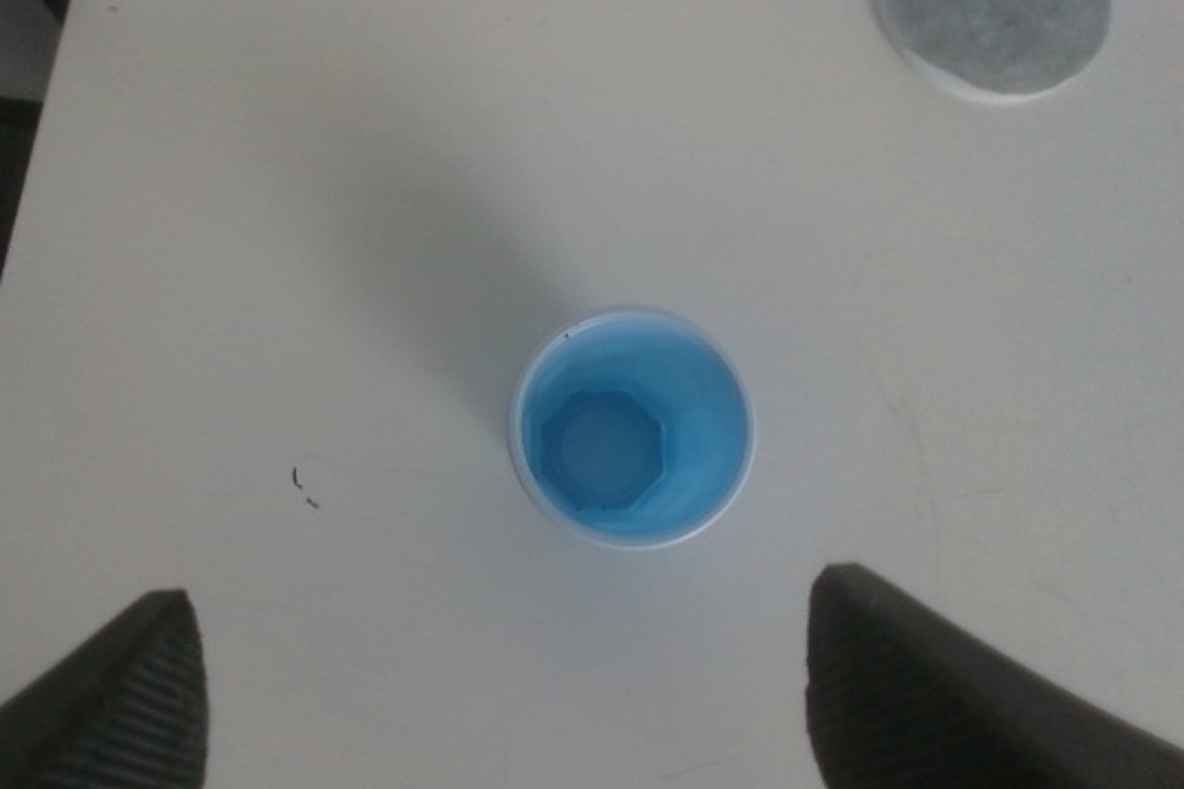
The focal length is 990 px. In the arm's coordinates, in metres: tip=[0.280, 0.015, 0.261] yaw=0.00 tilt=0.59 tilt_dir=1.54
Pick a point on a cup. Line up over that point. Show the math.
Cup: at (630, 408)
Where the gripper would land: (498, 613)
Gap right in the picture ≈ 0.051 m
Gap up in the picture ≈ 0.070 m
Picture right, in the arm's axes = (cos(yaw), sin(yaw)) = (cos(0.00), sin(0.00)) = (1.000, 0.000)
Picture up, in the arm's axes = (-sin(yaw), cos(yaw)) = (0.000, 1.000)
Move = gap right * picture right + gap up * picture up = 0.051 * (1.000, 0.000) + 0.070 * (0.000, 1.000) = (0.051, 0.070) m
Goal = tip + move = (0.280, 0.015) + (0.051, 0.070) = (0.331, 0.085) m
Distance to move = sqrt(0.051^2 + 0.070^2) = 0.087 m
Lined up before moving (within 0.02 m)? 0.087 >= 0.02, so no
